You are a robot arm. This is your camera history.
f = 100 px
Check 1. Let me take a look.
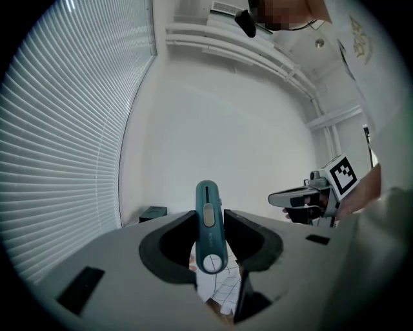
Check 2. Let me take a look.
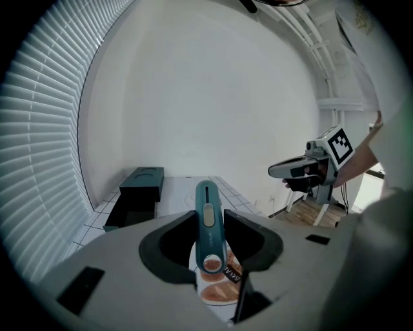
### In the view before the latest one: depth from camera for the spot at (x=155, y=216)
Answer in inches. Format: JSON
{"value_in": 22.7}

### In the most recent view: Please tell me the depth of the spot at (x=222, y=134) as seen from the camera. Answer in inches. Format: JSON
{"value_in": 23.9}

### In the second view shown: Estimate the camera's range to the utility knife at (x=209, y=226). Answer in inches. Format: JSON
{"value_in": 3.5}

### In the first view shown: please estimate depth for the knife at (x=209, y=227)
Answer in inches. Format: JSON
{"value_in": 3.9}

